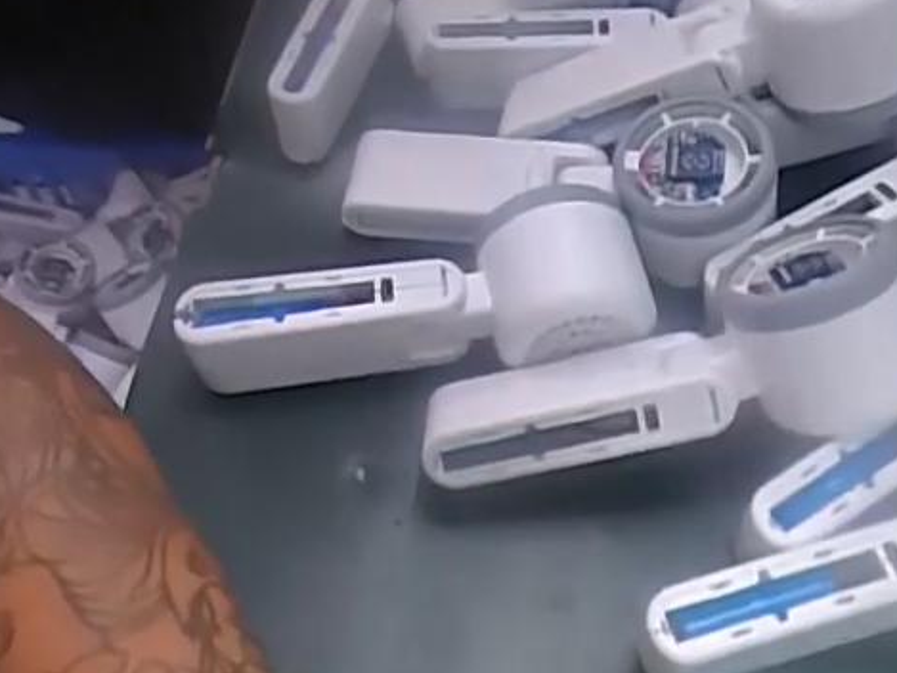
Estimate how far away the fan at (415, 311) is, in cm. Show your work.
Endpoints: (189, 361), (638, 251)
Real span ≈ 17.0 cm
Apparent span = √((638 − 189)² + (361 − 251)²) = 462 px
Focal length ≈ 1080 px
Distance = focal length × real span / apparent span = 1080 × 17.0 / 462 = 39.7 cm
